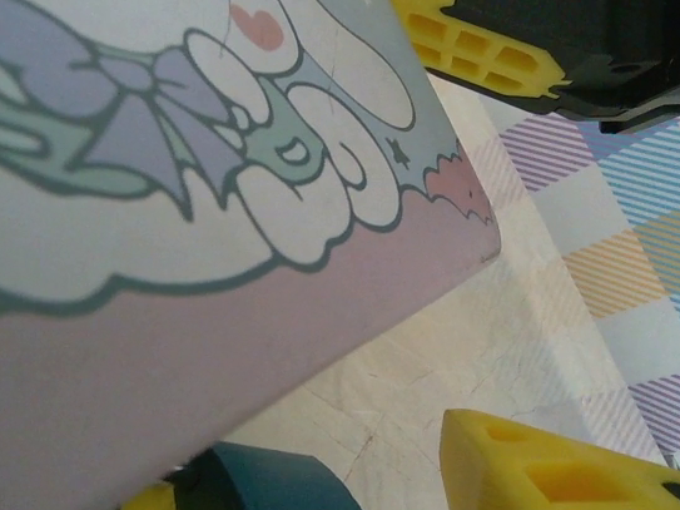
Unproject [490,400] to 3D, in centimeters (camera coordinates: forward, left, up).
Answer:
(25.1, -7.6, -7.3)

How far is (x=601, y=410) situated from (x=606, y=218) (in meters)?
0.27

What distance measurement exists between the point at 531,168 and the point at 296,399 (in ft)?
1.89

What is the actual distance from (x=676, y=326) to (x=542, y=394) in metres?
0.37

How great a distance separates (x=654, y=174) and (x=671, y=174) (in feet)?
0.06

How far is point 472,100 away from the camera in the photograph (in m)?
0.55

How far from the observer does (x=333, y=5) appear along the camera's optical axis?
0.263ft

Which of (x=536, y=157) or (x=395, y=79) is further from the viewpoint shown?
(x=536, y=157)

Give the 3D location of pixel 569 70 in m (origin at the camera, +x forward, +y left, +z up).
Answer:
(0.113, -0.053, 0.042)

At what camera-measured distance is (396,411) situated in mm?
182

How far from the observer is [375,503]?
152 millimetres

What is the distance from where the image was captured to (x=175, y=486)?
71 mm

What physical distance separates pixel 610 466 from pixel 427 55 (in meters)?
0.10

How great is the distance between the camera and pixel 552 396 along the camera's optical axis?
335 mm

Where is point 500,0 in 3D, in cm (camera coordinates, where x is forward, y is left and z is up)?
(10.3, -3.4, 5.3)

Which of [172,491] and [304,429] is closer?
[172,491]

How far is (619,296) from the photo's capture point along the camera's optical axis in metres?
0.61

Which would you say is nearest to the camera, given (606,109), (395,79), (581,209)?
(395,79)

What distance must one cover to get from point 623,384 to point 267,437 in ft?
1.73

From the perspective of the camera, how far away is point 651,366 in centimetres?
60.1

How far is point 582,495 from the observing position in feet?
0.23

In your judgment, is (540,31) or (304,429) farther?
(304,429)

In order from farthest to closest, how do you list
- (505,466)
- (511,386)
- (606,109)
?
1. (511,386)
2. (606,109)
3. (505,466)
